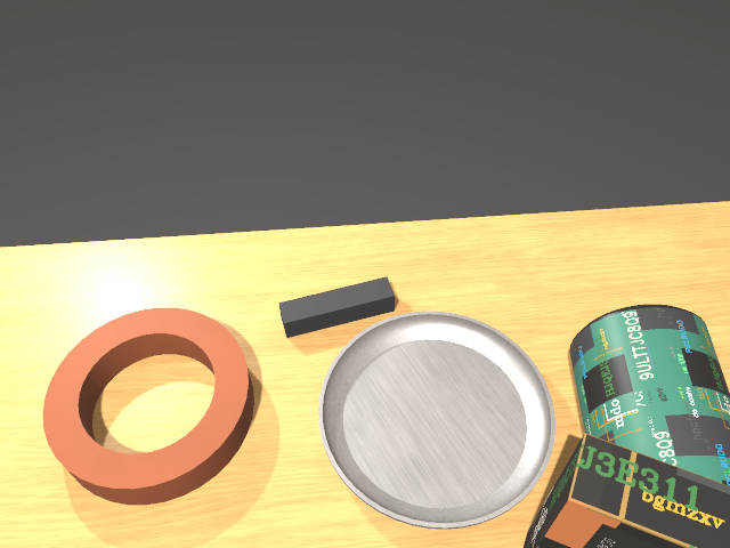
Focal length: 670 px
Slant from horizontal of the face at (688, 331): 20°
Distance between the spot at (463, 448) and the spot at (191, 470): 14.9 cm
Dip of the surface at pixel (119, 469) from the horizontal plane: 0°
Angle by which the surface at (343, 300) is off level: 0°
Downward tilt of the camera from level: 52°
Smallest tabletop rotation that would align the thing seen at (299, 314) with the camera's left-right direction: 17°
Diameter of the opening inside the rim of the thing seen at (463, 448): 12.9 cm
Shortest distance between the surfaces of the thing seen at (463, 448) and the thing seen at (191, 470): 4.0 cm
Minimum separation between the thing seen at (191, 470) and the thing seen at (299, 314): 3.1 cm
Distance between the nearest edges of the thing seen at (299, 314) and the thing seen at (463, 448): 1.3 cm
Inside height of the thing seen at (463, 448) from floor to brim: 1.1 cm
